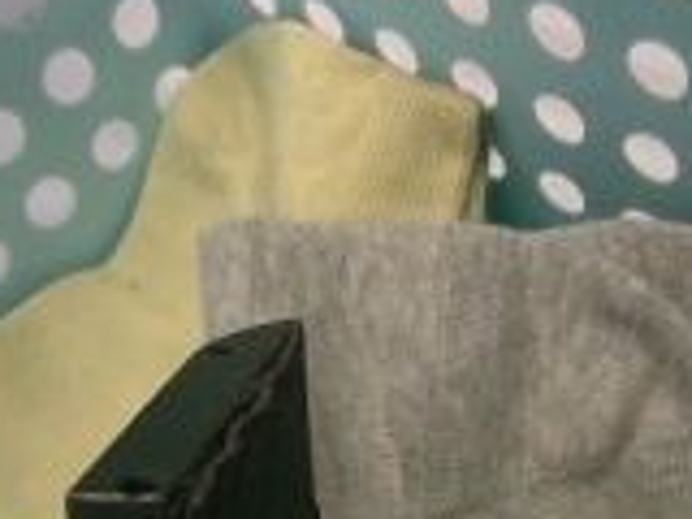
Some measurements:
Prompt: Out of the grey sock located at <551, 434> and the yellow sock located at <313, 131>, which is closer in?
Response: grey sock

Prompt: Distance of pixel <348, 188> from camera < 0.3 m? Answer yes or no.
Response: Yes.

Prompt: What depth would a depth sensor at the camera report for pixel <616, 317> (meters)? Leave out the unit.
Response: 0.114

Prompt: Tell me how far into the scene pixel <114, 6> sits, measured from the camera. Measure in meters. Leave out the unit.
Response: 0.164

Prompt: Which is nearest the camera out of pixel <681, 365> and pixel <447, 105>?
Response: pixel <681, 365>

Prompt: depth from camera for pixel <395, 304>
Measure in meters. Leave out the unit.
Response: 0.119

